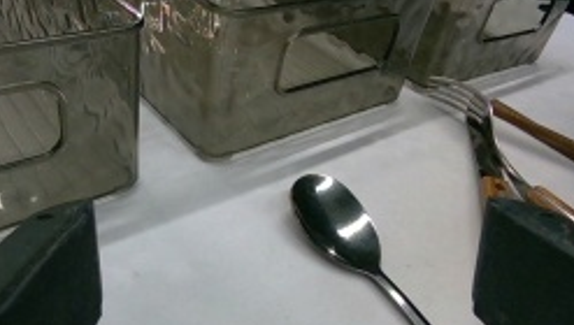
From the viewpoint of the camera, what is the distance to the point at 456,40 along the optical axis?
33.1cm

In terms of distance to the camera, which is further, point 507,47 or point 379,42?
point 507,47

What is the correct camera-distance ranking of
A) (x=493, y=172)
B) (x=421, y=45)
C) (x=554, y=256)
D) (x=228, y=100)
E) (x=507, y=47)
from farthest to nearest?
(x=507, y=47), (x=421, y=45), (x=493, y=172), (x=228, y=100), (x=554, y=256)

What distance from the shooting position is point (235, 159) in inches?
10.00

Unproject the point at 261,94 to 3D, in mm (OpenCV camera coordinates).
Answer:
(-13, -32, 239)

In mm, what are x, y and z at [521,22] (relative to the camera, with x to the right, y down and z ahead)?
(163, -98, 371)

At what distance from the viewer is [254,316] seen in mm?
179

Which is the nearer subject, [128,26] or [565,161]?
[128,26]

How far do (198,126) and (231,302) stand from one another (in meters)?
0.093

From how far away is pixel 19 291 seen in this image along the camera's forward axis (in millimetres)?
62

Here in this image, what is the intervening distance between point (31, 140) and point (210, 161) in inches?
3.25

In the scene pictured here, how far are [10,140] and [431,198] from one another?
0.639 ft

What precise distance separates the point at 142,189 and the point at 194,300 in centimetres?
6.6

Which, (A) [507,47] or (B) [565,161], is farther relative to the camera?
(A) [507,47]

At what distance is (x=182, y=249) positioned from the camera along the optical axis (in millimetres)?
198

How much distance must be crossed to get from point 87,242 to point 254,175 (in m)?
0.161

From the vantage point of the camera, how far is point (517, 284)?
0.086m

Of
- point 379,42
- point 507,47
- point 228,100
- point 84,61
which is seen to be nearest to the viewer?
point 84,61

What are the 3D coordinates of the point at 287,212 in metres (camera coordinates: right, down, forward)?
(-0.001, 0.023, 0.228)

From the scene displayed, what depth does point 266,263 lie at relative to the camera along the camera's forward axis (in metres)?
0.202

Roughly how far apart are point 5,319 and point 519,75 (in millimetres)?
412

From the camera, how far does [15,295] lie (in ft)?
0.201

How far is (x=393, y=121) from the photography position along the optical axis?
31.3cm
